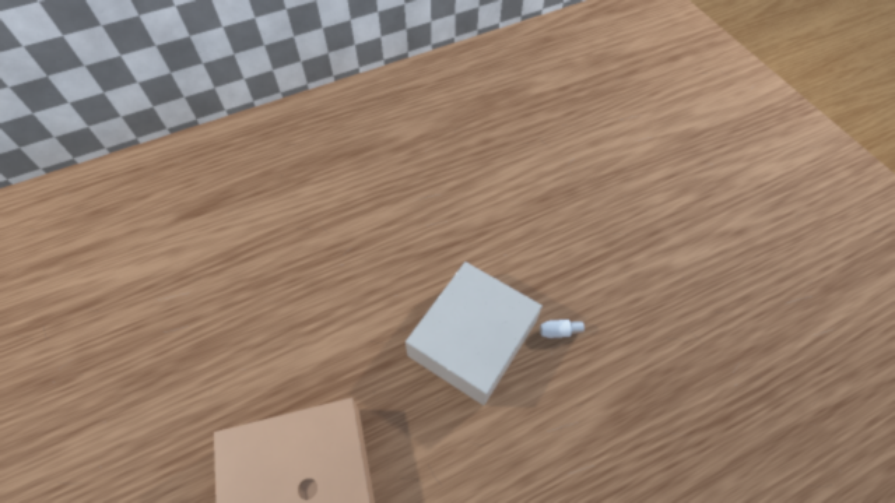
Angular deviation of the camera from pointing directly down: 31 degrees
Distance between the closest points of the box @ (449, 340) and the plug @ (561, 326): 0.005 m
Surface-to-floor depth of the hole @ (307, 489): 0.006 m
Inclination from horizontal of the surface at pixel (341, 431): 0 degrees
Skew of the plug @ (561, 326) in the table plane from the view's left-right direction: 5 degrees
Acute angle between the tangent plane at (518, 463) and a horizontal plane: 0 degrees
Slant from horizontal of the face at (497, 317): 0 degrees
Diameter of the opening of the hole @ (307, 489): 0.015 m
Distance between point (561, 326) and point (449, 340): 0.108 m
